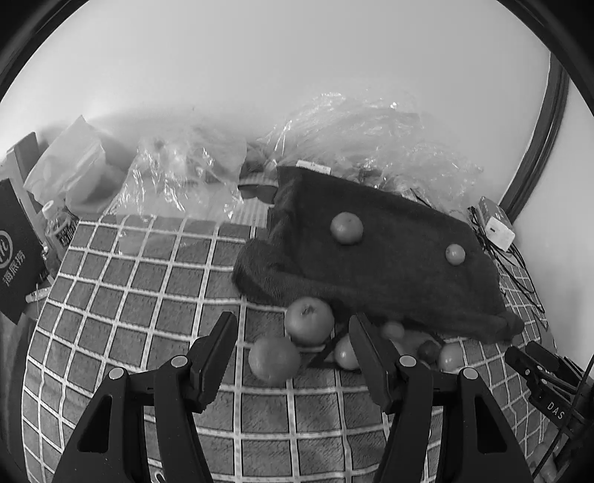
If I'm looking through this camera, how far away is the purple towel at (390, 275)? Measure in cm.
Approx. 26 cm
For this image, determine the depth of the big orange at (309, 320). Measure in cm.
Approx. 17 cm
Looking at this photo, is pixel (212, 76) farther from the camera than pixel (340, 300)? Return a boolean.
True
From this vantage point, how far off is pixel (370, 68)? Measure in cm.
Approx. 30 cm
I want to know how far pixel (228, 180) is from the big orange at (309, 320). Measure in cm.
Approx. 19 cm
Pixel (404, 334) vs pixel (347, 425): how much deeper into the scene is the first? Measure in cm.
Approx. 7 cm
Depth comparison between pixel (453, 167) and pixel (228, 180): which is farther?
Pixel (453, 167)
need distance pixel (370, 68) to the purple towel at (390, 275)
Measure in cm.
Approx. 37 cm
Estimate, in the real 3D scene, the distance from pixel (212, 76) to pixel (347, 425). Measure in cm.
Approx. 54 cm
